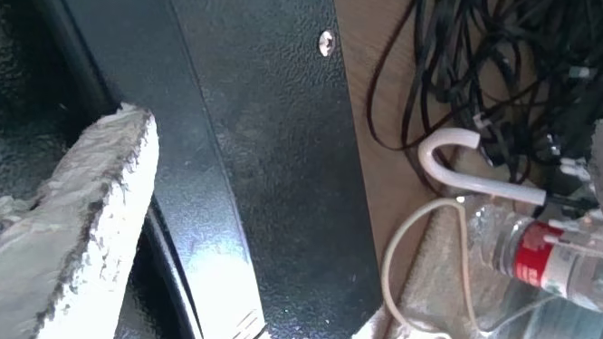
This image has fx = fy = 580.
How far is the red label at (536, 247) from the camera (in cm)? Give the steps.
True size: about 6.0 cm
Edge pixels: (524, 281), (545, 223)
Apparent size = sqrt((545 - 524)^2 + (281 - 223)^2) = 62 px
Depth = focal length * true size / apparent size = 580 * 6.0 / 62 = 56.1 cm
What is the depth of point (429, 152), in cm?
48.5
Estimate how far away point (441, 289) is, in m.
0.596
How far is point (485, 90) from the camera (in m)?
0.536
